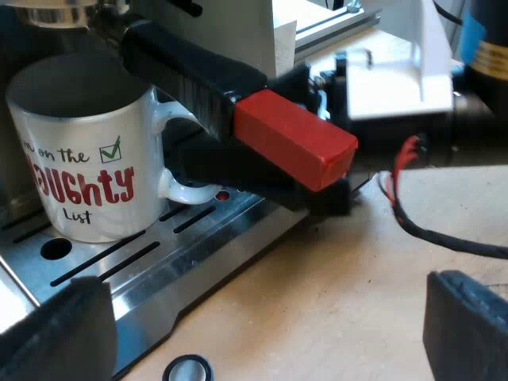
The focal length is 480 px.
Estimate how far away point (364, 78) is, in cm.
25.6
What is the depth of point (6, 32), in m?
0.268
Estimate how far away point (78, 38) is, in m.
0.292
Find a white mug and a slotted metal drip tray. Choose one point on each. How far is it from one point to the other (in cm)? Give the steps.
White mug: at (90, 122), depth ≈ 25.0 cm
Slotted metal drip tray: at (159, 269), depth ≈ 30.1 cm
Difference across the image ≈ 8.7 cm
Depth difference = 30.1 − 25.0 = 5.1 cm
Total distance = √(difference across the image² + depth difference²) = √(8.7² + 5.1²) = 10.1 cm
